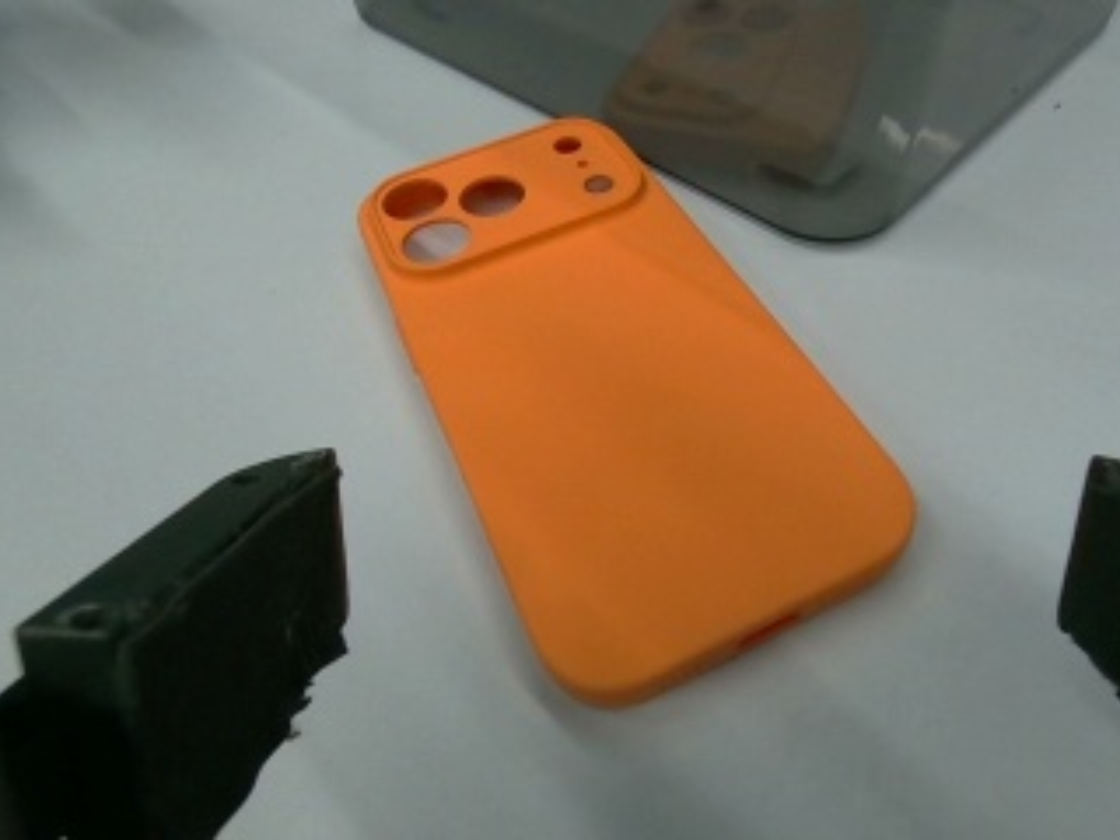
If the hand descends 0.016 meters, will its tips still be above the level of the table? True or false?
True.
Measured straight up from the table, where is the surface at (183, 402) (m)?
0.000
